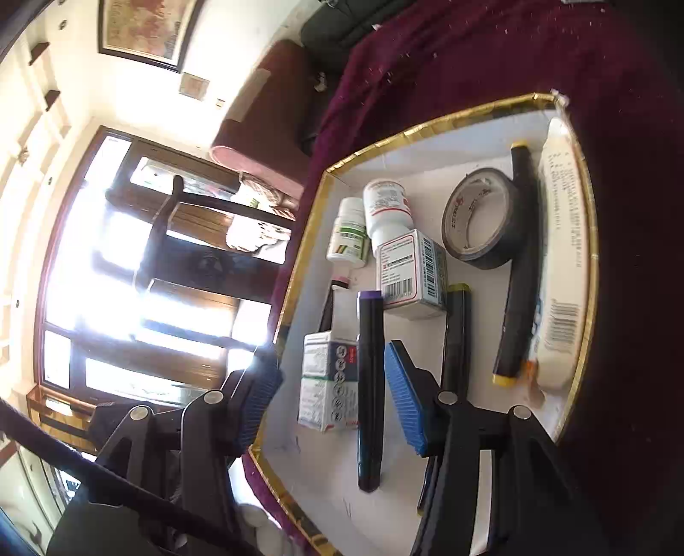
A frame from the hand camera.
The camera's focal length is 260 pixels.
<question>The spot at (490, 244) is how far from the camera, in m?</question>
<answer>approximately 0.112 m</answer>
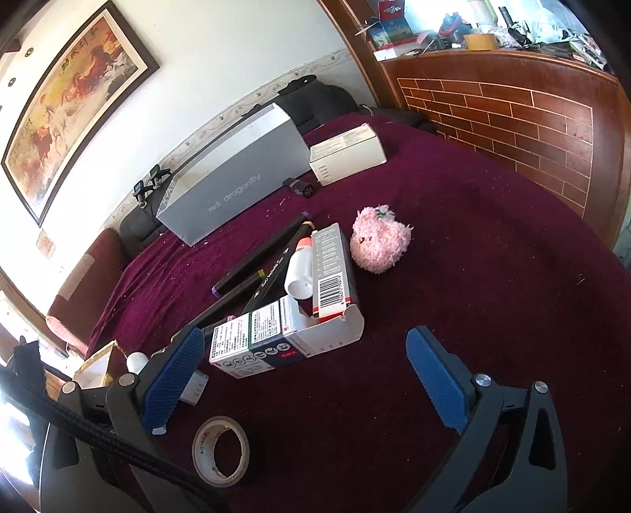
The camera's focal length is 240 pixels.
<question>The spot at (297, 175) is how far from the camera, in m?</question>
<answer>approximately 0.388 m</answer>
